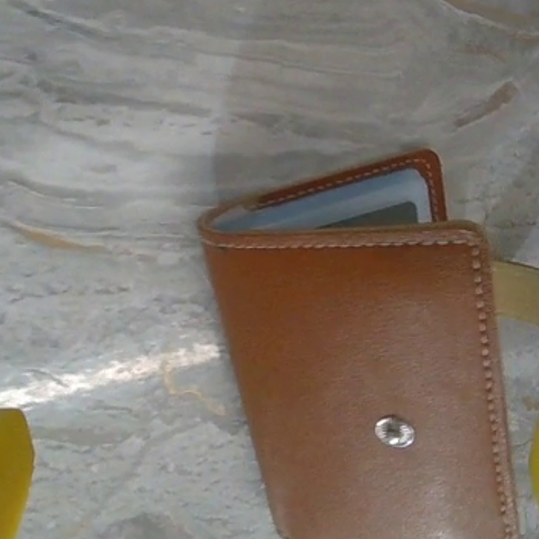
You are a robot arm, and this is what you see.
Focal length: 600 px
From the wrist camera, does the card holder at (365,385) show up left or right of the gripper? right
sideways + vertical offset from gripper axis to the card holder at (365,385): right by 2.0 cm, then down by 2.7 cm
